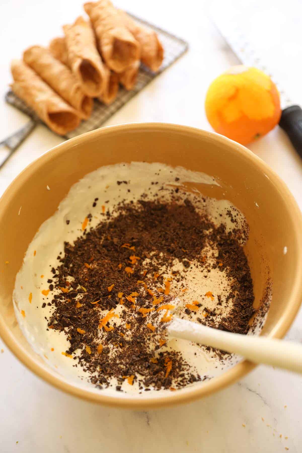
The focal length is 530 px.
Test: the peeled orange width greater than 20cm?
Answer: No
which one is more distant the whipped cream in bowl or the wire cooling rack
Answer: wire cooling rack
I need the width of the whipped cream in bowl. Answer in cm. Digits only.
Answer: 19.7
